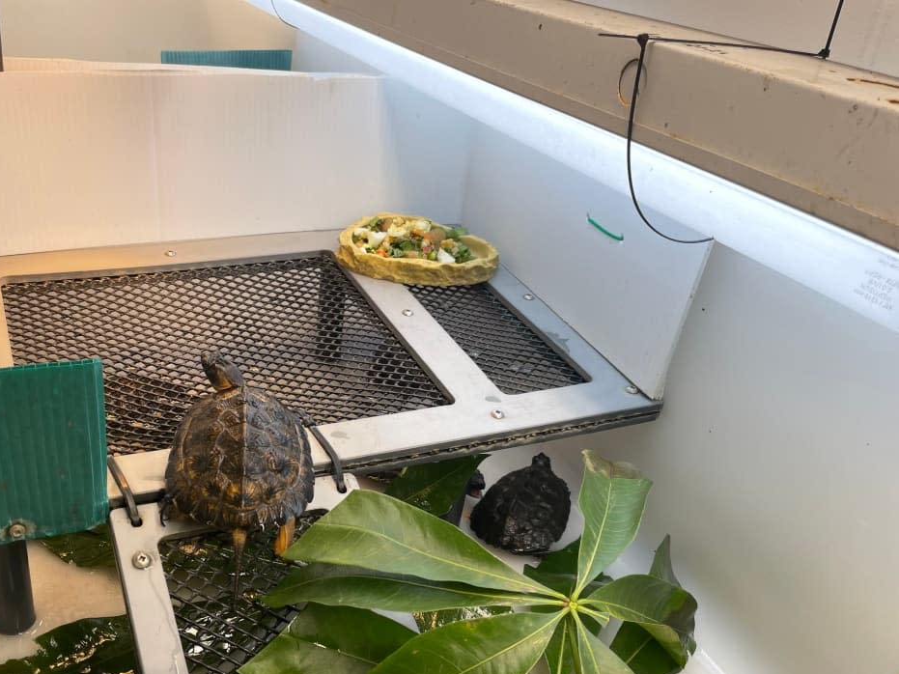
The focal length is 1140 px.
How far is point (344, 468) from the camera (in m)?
1.09
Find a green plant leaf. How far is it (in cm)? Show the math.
Pixel: (404, 545)
Opposite edges: (312, 524), (558, 597)
Apparent size = sqrt((558 - 312)^2 + (597 - 524)^2) = 257 px
True size: about 20.1 cm
Distance from the camera = focal length * true size / apparent size = 1140 * 20.1 / 257 = 89.2 cm
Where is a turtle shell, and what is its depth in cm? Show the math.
Pixel: (239, 462)
Opposite edges: (168, 461), (312, 463)
Apparent size = sqrt((312 - 168)^2 + (463 - 461)^2) = 144 px
True size: about 13.0 cm
Distance from the camera = focal length * true size / apparent size = 1140 * 13.0 / 144 = 102.9 cm
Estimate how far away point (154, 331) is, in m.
1.25
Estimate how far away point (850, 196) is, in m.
0.65
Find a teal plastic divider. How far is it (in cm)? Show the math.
Pixel: (232, 58)
Opposite edges: (159, 56), (293, 59)
Apparent size = sqrt((293 - 159)^2 + (59 - 56)^2) = 134 px
True size: about 22.2 cm
Distance from the camera = focal length * true size / apparent size = 1140 * 22.2 / 134 = 188.9 cm
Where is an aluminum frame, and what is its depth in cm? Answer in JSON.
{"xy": [348, 436], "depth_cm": 111.8}
